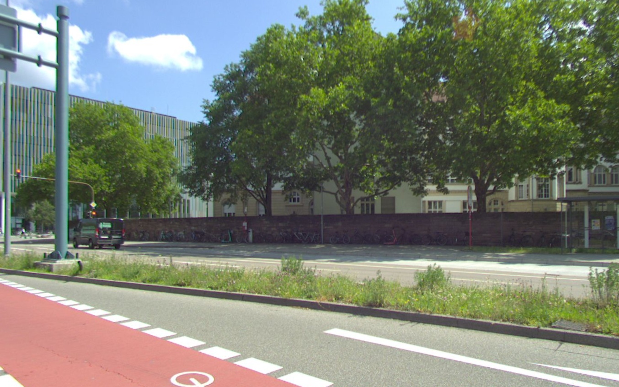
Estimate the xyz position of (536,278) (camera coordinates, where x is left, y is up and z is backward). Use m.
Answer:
(-6.88, -2.49, -13.31)

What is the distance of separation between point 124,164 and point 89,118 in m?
7.91

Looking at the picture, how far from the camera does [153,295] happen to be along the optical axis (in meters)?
9.27

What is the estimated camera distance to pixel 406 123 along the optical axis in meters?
25.3

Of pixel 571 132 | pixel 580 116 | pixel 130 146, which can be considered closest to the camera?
pixel 571 132

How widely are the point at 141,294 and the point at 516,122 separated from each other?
19658 millimetres

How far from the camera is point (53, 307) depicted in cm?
821

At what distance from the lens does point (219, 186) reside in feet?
125

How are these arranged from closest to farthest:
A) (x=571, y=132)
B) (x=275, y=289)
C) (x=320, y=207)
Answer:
(x=275, y=289) → (x=571, y=132) → (x=320, y=207)

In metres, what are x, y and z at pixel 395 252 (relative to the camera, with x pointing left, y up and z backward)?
(-4.83, -3.23, -25.21)

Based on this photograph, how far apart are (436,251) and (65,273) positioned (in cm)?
1849

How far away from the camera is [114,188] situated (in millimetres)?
59135

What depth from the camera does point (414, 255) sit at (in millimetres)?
22768

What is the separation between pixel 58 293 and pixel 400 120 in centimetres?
1967

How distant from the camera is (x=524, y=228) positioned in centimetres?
2842

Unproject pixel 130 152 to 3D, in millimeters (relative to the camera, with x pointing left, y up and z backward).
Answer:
(19186, 4260, -50815)

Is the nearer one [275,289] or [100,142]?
[275,289]

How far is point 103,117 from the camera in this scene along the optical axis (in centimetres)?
5454

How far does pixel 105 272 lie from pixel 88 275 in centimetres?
59

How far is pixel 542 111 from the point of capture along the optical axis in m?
22.2

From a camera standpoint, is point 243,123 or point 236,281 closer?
point 236,281

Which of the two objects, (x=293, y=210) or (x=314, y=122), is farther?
(x=293, y=210)

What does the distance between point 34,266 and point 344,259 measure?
1411 cm
